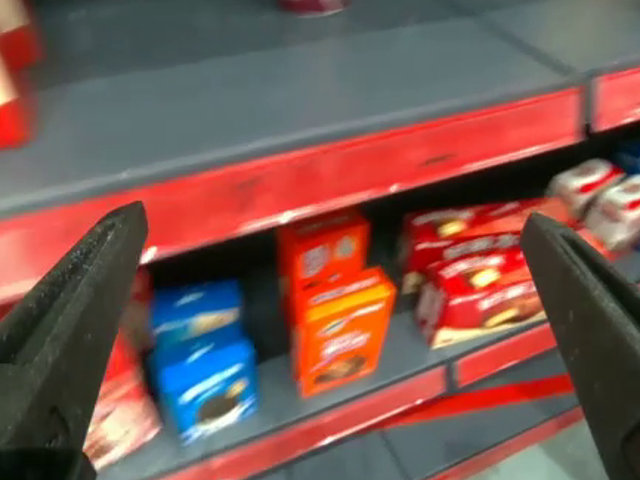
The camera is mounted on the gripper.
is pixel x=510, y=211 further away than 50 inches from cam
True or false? False
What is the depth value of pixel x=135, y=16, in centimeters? 40.9 centimeters
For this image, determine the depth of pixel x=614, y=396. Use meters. 0.093 meters
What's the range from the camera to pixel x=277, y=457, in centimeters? 58.7 centimeters
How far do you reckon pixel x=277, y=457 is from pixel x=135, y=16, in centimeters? 49.9 centimeters
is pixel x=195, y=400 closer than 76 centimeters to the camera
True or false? True
